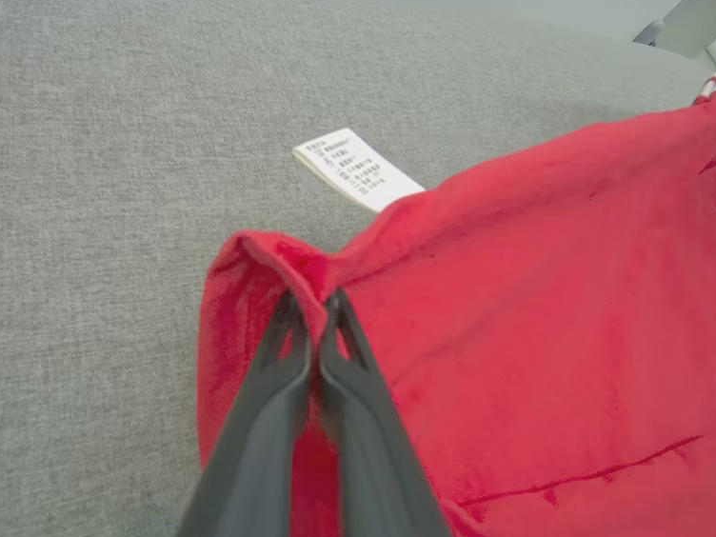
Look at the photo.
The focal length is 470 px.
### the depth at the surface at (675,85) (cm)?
45.3 cm

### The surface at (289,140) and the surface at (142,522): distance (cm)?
15.4 cm

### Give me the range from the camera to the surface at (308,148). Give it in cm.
20.5 cm

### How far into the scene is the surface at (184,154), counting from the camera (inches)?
6.9 in

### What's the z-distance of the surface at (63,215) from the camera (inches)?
5.7 in

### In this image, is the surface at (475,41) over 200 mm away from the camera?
yes

